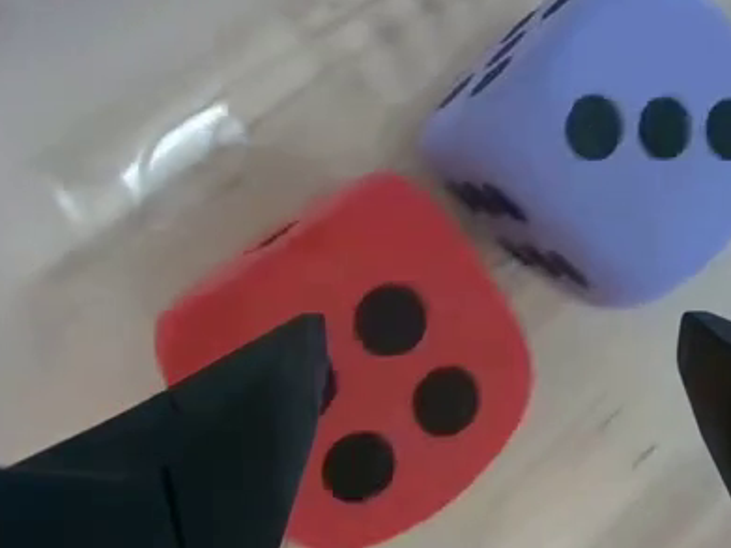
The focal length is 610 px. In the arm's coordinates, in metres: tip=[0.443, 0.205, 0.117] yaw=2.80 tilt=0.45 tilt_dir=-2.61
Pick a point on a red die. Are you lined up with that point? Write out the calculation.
Red die: pixel (371, 262)
Where the gripper would land: (451, 311)
Error right in the image ~ -0.020 m
Error up in the image ~ 0.012 m
Image right, in the arm's axes = (cos(yaw), sin(yaw)) = (cos(2.80), sin(2.80)) = (-0.942, 0.335)
Image up, in the arm's axes = (-sin(yaw), cos(yaw)) = (-0.335, -0.942)
Move = error right * image right + error up * image up = -0.020 * (-0.942, 0.335) + 0.012 * (-0.335, -0.942) = (0.015, -0.018) m
New position = tip + move = (0.443, 0.205) + (0.015, -0.018) = (0.458, 0.187) m
Distance to move = sqrt(0.015**2 + (-0.018)**2) = 0.023 m
Lined up (within 0.02 m)? 0.023 >= 0.02, so no
